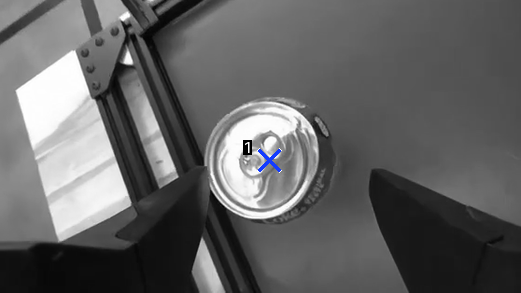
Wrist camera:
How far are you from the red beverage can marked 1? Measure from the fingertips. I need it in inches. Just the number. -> 1.0
